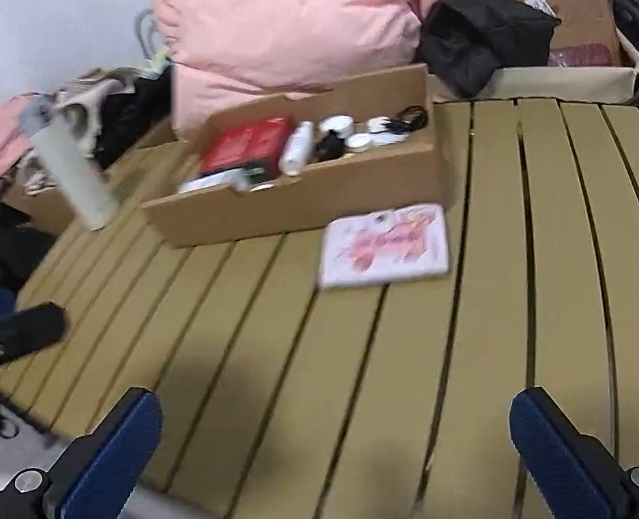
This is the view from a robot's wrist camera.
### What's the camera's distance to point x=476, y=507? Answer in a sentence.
In this image, the depth of point x=476, y=507 is roughly 0.193 m.

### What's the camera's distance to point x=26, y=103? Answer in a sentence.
In this image, the depth of point x=26, y=103 is roughly 1.153 m.

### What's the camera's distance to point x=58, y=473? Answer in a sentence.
In this image, the depth of point x=58, y=473 is roughly 0.068 m.

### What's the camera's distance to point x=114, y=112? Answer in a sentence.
In this image, the depth of point x=114, y=112 is roughly 0.787 m.

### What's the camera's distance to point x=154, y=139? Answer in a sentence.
In this image, the depth of point x=154, y=139 is roughly 0.793 m.

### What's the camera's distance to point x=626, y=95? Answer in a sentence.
In this image, the depth of point x=626, y=95 is roughly 0.436 m.

